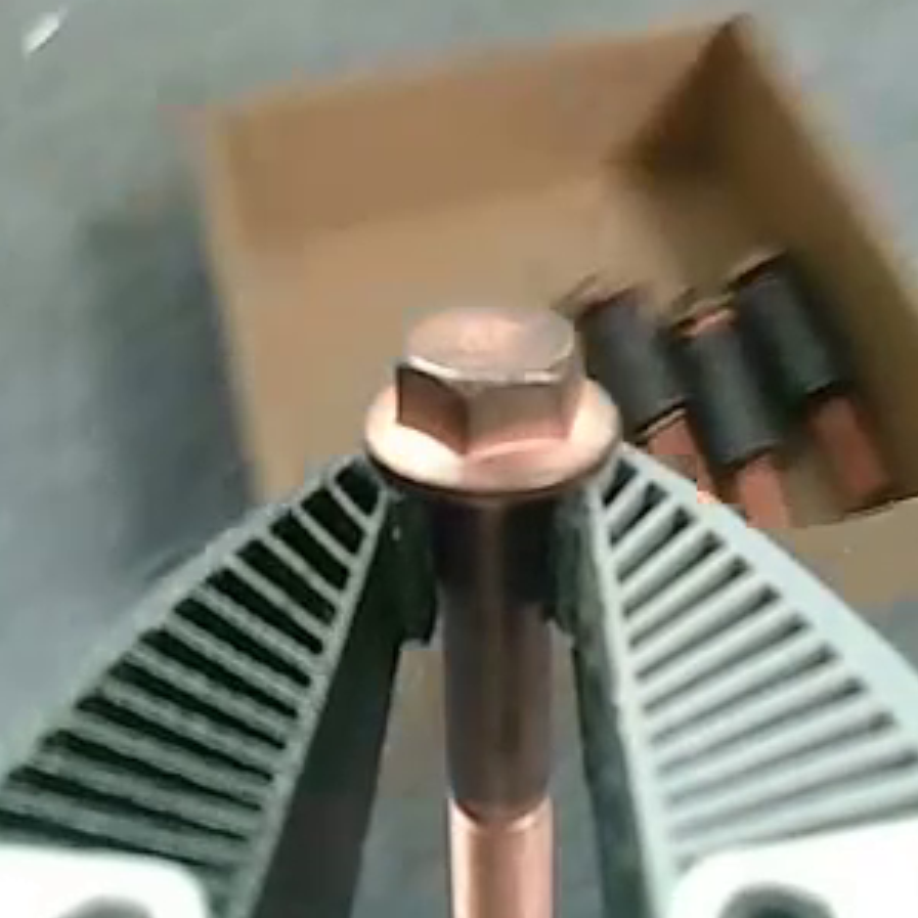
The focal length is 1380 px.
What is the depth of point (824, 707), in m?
0.091
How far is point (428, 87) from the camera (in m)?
0.358
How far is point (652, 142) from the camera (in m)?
0.397
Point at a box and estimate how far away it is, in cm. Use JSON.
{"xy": [495, 179], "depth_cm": 38.7}
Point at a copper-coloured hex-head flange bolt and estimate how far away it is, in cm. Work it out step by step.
Location: (796, 348)
Endpoints: (774, 401), (848, 364)
Size in the image = √((848 − 774)² + (401 − 364)²) = 83 px
Real size ≈ 2.0 cm
Distance from the camera = focal length × real size / size in the image = 1380 × 2.0 / 83 = 33.3 cm
